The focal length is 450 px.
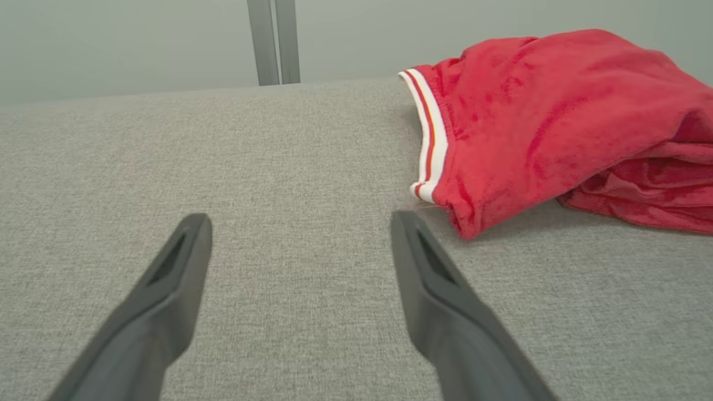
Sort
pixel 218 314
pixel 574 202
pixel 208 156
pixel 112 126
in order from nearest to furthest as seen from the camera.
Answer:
pixel 218 314 → pixel 574 202 → pixel 208 156 → pixel 112 126

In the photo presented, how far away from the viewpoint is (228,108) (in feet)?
1.344

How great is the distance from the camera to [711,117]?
0.817 feet

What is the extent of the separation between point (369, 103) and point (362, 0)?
37.2cm

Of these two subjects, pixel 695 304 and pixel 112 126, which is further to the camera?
pixel 112 126

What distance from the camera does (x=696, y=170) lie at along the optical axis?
26.4 centimetres

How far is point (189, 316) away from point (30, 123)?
0.431m

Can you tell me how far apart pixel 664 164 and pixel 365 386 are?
202mm

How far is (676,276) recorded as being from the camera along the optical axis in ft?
0.825

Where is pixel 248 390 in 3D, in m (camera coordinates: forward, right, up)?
(0.191, -0.047, -0.083)

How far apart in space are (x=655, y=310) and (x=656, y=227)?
0.065 meters

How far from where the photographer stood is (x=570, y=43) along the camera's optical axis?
13.12 inches

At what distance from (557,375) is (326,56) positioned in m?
0.652

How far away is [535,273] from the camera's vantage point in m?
0.248

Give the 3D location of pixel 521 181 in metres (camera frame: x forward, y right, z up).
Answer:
(0.251, 0.085, 0.010)

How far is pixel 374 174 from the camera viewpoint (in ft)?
1.020

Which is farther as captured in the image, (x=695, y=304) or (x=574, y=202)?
(x=574, y=202)

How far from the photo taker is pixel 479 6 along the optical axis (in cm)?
73.5

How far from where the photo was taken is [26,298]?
219 mm

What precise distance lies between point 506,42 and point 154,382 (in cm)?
34.6

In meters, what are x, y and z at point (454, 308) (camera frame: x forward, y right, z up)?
(0.083, 0.017, -0.019)

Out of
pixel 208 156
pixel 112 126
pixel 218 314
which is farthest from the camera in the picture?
pixel 112 126

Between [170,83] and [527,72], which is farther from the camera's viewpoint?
[170,83]
